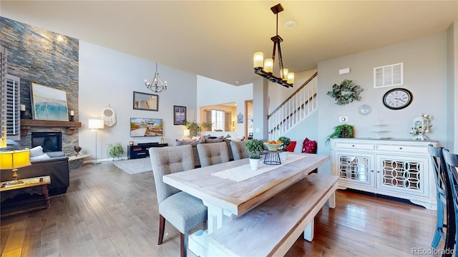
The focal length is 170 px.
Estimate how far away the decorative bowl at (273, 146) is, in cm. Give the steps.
Endpoints: (264, 143), (281, 145)
Physical size: about 19.0 cm
Size in pixels = sqrt((281 - 264)^2 + (145 - 143)^2) = 17 px
Depth = focal length * physical size / size in pixels = 170 * 19.0 / 17 = 190.0 cm
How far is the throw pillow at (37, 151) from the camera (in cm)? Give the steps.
Endpoints: (30, 153), (43, 149)
Physical size: about 25.9 cm
Size in pixels = sqrt((43 - 30)^2 + (153 - 149)^2) = 14 px
Depth = focal length * physical size / size in pixels = 170 * 25.9 / 14 = 314.5 cm
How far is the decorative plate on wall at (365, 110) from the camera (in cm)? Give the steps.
Endpoints: (358, 109), (371, 109)
Physical size: about 25.4 cm
Size in pixels = 371 - 358 = 13 px
Depth = focal length * physical size / size in pixels = 170 * 25.4 / 13 = 332.2 cm
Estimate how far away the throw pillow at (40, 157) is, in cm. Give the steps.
Endpoints: (30, 159), (49, 156)
Physical size: about 34.4 cm
Size in pixels = sqrt((49 - 30)^2 + (159 - 156)^2) = 19 px
Depth = focal length * physical size / size in pixels = 170 * 34.4 / 19 = 307.8 cm
